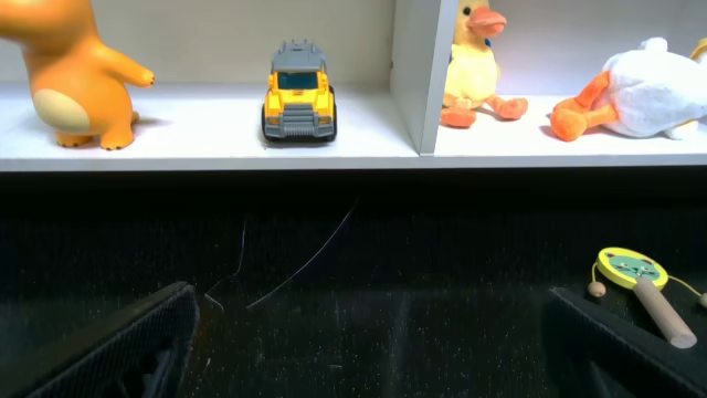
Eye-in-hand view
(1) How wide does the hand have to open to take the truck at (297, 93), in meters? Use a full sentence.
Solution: The real-world width of the truck at (297, 93) is close to 0.052m.
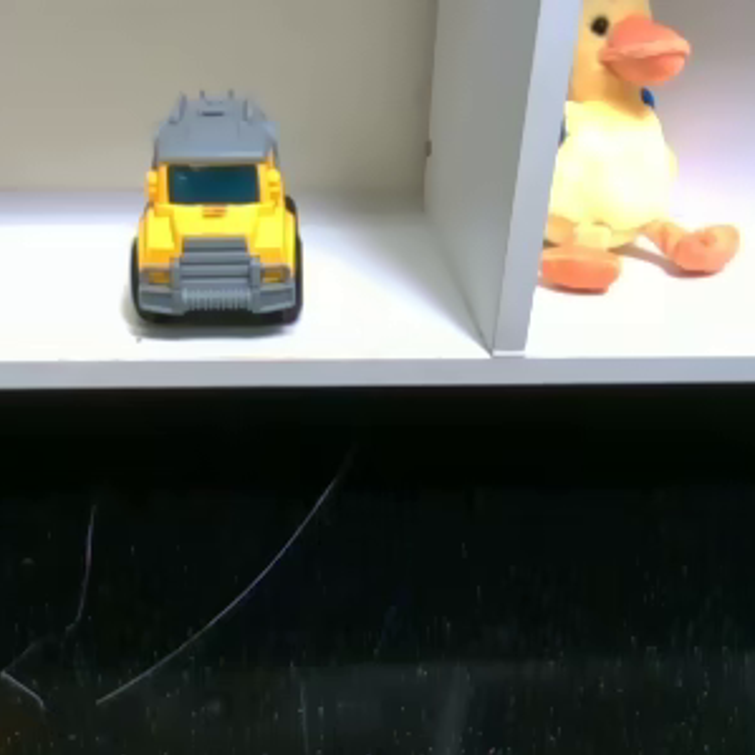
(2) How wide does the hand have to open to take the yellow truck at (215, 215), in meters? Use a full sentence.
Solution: The real-world width of the yellow truck at (215, 215) is close to 0.052m.
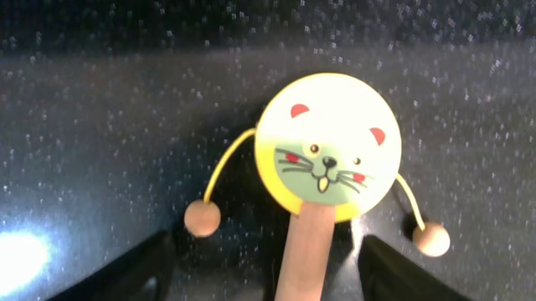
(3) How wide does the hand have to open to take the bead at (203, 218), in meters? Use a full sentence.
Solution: The real-world width of the bead at (203, 218) is close to 0.012m.
